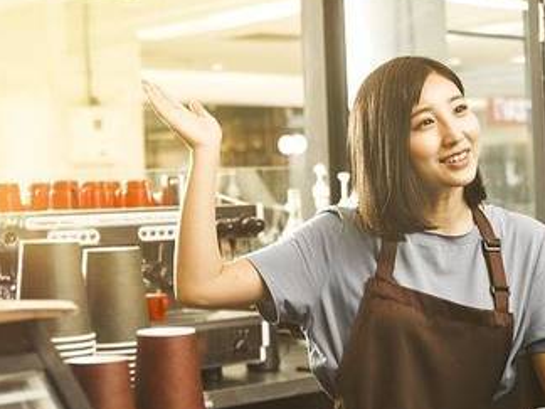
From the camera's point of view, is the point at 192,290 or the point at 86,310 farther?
the point at 192,290

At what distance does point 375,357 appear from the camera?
2.47 m

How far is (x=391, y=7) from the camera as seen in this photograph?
4.48m

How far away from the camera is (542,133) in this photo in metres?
3.82

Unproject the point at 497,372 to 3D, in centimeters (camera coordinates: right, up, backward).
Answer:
(44, -33, -248)

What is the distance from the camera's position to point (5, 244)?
3720mm

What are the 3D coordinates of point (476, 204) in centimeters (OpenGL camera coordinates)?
(42, 0, -264)

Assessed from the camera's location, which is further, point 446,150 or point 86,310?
point 446,150

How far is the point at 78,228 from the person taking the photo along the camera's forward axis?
152 inches

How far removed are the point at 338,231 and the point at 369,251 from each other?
8cm

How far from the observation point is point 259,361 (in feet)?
12.6

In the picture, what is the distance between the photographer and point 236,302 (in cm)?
251

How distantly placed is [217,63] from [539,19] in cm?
1050

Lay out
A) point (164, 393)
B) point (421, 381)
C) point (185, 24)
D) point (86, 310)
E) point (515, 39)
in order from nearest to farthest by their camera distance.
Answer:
1. point (164, 393)
2. point (86, 310)
3. point (421, 381)
4. point (515, 39)
5. point (185, 24)

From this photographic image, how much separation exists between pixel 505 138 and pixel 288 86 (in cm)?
1129

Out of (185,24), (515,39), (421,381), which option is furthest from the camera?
(185,24)

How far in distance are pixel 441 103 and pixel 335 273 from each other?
15.8 inches

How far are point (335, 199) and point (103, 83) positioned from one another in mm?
6957

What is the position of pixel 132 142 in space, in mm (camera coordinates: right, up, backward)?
(-1234, 551, -11536)

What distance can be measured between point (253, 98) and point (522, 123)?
443 inches

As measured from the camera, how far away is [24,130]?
11.2 m

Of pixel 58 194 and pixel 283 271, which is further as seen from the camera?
pixel 58 194

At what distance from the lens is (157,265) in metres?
3.93
